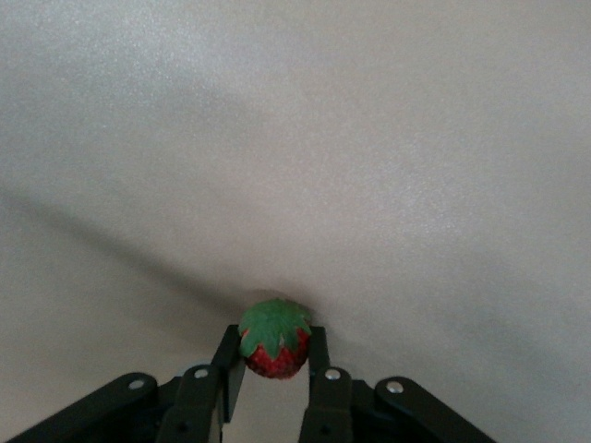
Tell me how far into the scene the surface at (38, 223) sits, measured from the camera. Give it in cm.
14.5 centimeters
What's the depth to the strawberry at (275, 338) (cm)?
13.7 centimeters
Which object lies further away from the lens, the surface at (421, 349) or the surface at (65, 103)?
The surface at (421, 349)
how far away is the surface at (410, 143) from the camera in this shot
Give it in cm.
14.6 centimeters
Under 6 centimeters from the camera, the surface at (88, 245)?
No
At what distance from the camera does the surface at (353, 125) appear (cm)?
14.4 centimeters
